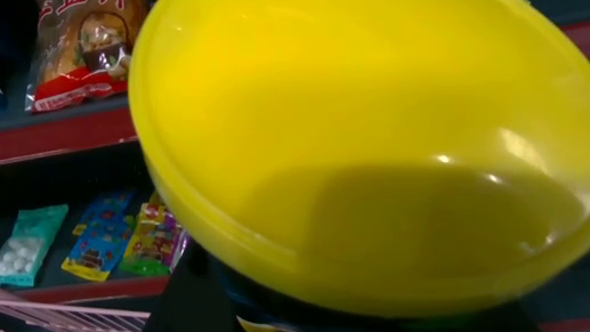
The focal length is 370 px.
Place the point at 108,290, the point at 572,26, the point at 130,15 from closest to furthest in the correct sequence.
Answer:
the point at 572,26 → the point at 130,15 → the point at 108,290

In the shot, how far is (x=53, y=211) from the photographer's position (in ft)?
2.891

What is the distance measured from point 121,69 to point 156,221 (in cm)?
44.4

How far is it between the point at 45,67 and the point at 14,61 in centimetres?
18.7

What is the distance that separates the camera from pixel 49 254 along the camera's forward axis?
32.03 inches

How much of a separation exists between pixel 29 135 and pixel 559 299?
1195 millimetres

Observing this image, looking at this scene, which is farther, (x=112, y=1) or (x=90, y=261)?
(x=90, y=261)

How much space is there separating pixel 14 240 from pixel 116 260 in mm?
300

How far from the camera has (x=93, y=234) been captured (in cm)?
78.8

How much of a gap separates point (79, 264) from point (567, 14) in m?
0.874

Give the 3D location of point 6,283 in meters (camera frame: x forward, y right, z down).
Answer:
(0.779, -0.618, 0.252)

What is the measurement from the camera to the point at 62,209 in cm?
88.3

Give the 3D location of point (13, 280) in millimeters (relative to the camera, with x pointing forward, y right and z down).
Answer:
(779, -603, 244)

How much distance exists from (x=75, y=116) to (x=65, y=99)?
0.113ft

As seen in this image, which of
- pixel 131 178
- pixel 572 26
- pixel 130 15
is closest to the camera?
pixel 572 26

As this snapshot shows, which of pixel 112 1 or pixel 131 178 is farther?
pixel 131 178

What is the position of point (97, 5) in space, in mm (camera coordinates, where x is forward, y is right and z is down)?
(445, -236, -192)

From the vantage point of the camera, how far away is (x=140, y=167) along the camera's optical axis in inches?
35.36

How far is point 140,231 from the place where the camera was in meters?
0.786

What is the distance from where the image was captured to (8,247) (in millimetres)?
837

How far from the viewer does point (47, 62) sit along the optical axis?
450 mm

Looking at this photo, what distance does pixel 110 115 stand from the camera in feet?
1.408
